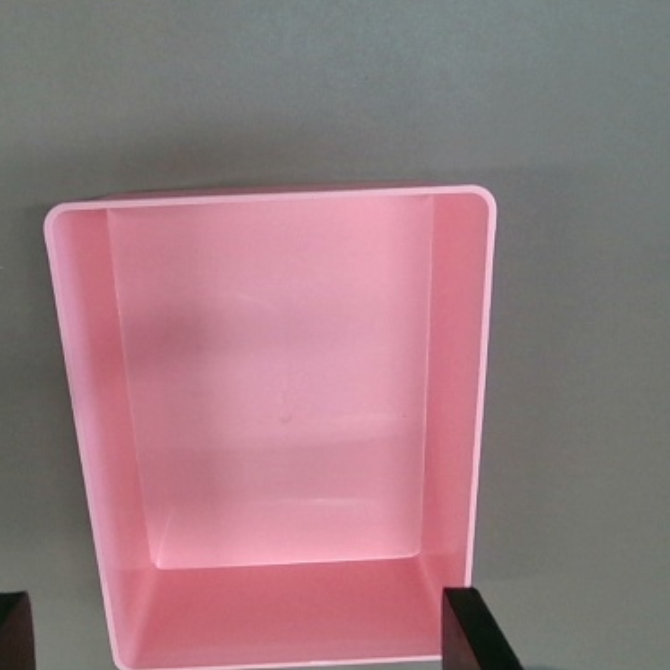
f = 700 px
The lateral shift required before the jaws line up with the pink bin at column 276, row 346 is 9mm to the right.
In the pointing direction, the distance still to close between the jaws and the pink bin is 338mm.
